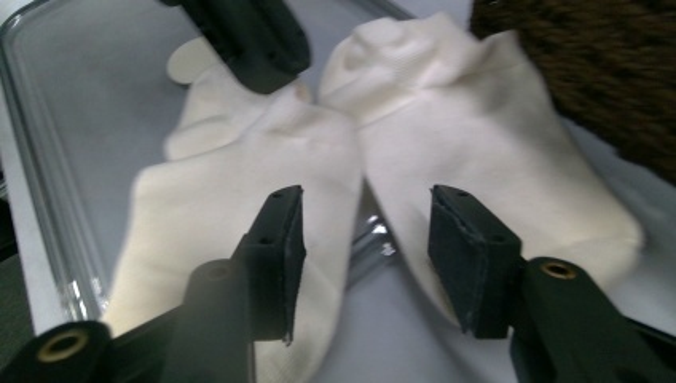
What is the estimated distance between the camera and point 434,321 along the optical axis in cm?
11.6

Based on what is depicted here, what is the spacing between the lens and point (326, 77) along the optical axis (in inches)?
6.07

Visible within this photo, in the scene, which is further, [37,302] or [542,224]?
[37,302]

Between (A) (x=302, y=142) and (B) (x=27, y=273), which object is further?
(B) (x=27, y=273)

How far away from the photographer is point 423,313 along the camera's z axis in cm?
11.8

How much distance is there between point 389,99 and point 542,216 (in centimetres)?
6.8

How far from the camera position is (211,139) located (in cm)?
13.1

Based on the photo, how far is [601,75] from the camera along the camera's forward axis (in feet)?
0.396

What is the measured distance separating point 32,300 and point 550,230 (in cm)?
20.4

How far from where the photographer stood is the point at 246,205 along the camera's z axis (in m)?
0.117

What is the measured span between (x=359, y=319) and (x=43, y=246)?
0.148 m

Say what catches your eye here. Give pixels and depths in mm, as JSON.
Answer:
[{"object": "tray", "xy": [72, 102], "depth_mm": 200}, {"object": "basket", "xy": [590, 72], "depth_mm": 123}]

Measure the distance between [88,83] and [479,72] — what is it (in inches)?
8.50

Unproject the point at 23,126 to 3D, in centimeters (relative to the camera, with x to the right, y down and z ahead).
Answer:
(-17.9, -3.6, 19.6)

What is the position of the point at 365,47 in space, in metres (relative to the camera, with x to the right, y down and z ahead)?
(0.012, -0.058, 0.140)

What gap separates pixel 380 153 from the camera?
0.120 metres

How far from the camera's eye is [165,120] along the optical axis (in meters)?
0.180
